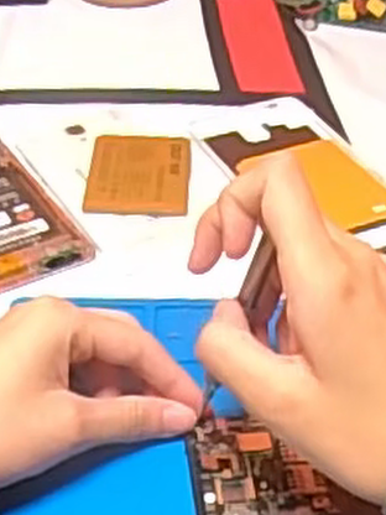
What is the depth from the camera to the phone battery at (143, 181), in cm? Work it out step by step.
Opposite edges: (87, 176), (190, 176)
Actual size across the line of sight ≈ 5.7 cm
Size in pixels = 190 - 87 = 103 px
Focal length ≈ 990 px
Distance from the camera = focal length · actual size / size in pixels = 990 · 5.7 / 103 = 54.8 cm
